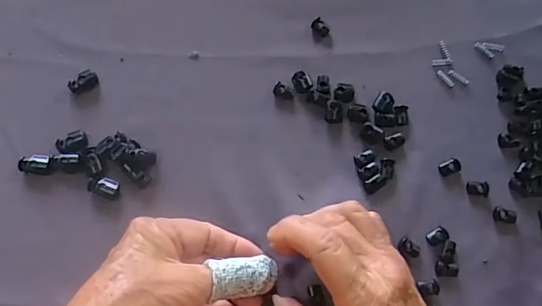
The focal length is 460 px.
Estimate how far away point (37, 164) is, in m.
0.318
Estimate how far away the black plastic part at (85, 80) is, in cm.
33.4
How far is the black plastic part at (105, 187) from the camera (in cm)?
31.8
